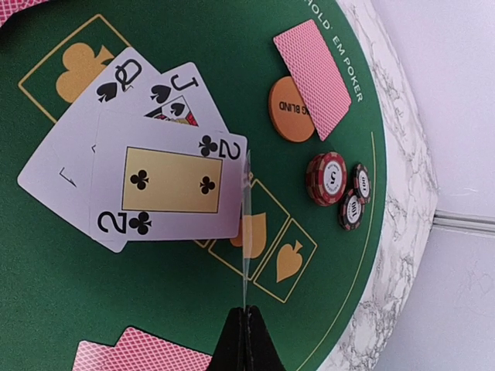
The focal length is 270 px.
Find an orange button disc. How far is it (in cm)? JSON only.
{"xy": [287, 112], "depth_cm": 18.1}
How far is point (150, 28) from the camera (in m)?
0.124
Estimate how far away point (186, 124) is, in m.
0.141
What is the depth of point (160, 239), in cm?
13.5
